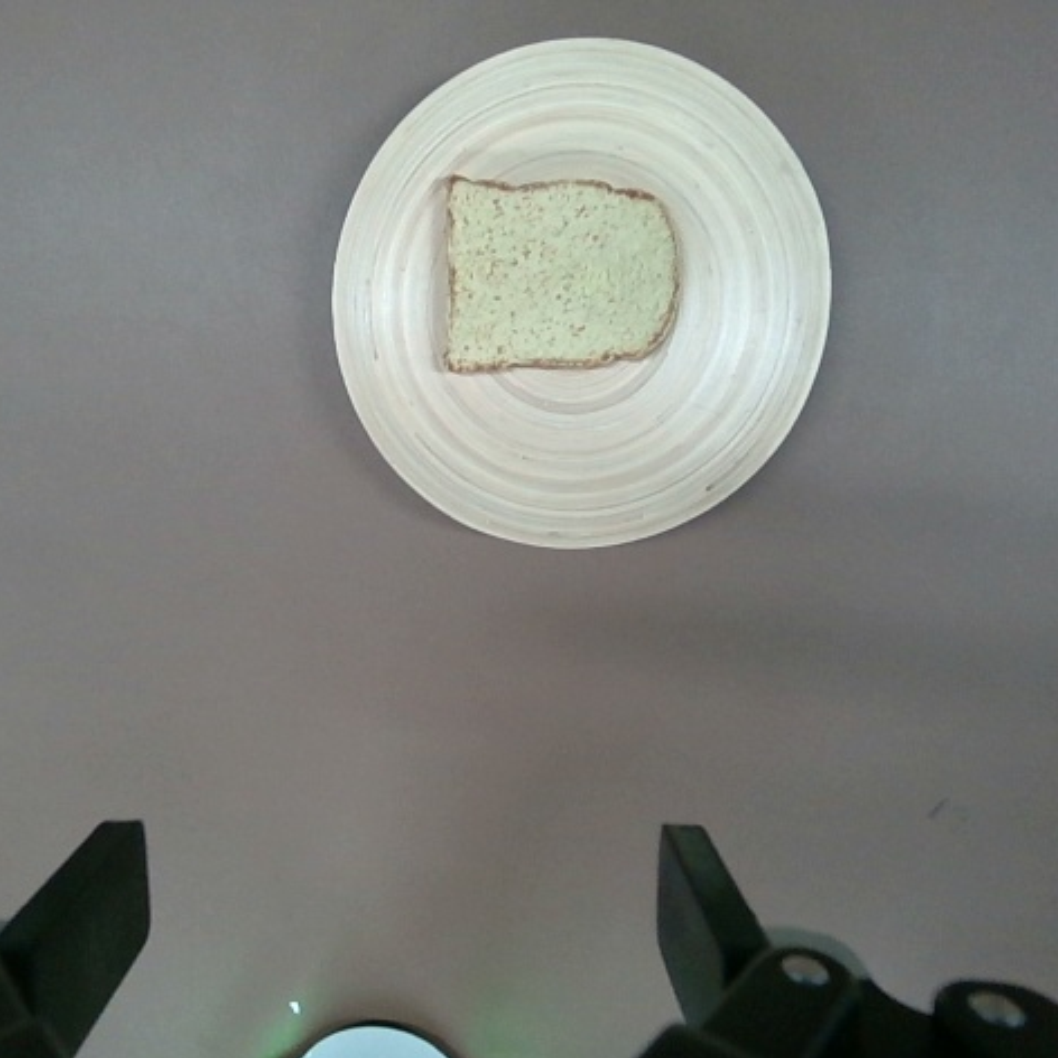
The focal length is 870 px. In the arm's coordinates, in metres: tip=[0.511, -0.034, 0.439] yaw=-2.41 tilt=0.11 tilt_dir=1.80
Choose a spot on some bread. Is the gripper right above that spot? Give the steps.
Bread: pixel (559, 276)
Spot straight below the gripper: (476, 523)
Offset right in the picture ≈ 0.053 m
Offset up in the picture ≈ 0.154 m
Picture right, in the arm's axes = (cos(yaw), sin(yaw)) = (cos(-2.41), sin(-2.41)) = (-0.744, -0.668)
Picture up, in the arm's axes = (-sin(yaw), cos(yaw)) = (0.668, -0.744)
Move = offset right × picture right + offset up × picture up = 0.053 × (-0.744, -0.668) + 0.154 × (0.668, -0.744) = (0.063, -0.150) m
Goal = tip + move = (0.511, -0.034) + (0.063, -0.150) = (0.574, -0.184) m
Length of the move = √(0.063² + (-0.150)²) = 0.163 m
Lined up (within 0.02 m)? 0.163 ≥ 0.02, so no
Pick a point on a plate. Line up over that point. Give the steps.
Plate: pixel (583, 471)
Spot straight below the gripper: (476, 523)
Offset right in the picture ≈ 0.070 m
Offset up in the picture ≈ 0.032 m
Picture right, in the arm's axes = (cos(yaw), sin(yaw)) = (cos(-2.41), sin(-2.41)) = (-0.744, -0.668)
Picture up, in the arm's axes = (-sin(yaw), cos(yaw)) = (0.668, -0.744)
Move = offset right × picture right + offset up × picture up = 0.070 × (-0.744, -0.668) + 0.032 × (0.668, -0.744) = (-0.031, -0.071) m
Goal = tip + move = (0.511, -0.034) + (-0.031, -0.071) = (0.480, -0.105) m
Length of the move = √((-0.031)² + (-0.071)²) = 0.077 m
Lined up to begin with (within 0.02 m)? 0.077 ≥ 0.02, so no
